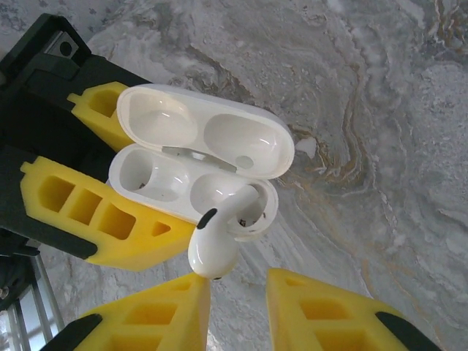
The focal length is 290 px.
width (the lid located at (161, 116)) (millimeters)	19
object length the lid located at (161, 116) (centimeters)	6
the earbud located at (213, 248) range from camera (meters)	0.09
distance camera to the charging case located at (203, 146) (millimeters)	94
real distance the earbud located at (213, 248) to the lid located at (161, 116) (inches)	2
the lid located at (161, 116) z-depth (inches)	4
